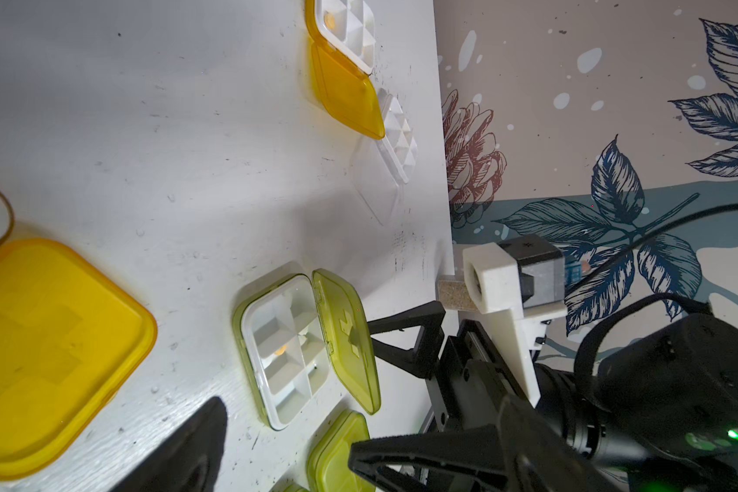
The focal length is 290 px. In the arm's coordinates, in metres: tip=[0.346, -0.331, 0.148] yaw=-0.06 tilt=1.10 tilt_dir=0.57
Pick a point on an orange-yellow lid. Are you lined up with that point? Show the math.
Orange-yellow lid: pixel (49, 337)
Spot straight below the gripper: (163, 350)
Gap right in the picture ≈ -0.046 m
Gap up in the picture ≈ 0.015 m
Picture right, in the arm's axes = (cos(yaw), sin(yaw)) = (cos(-0.06), sin(-0.06)) = (0.998, -0.060)
Picture up, in the arm's axes = (-sin(yaw), cos(yaw)) = (0.060, 0.998)
Move = gap right · picture right + gap up · picture up = -0.046 · (0.998, -0.060) + 0.015 · (0.060, 0.998) = (-0.045, 0.018) m
New position = tip + move = (0.346, -0.331) + (-0.045, 0.018) = (0.301, -0.313) m
Distance to move = √((-0.045)² + 0.018²) = 0.048 m
Lined up (within 0.02 m)? 0.048 ≥ 0.02, so no
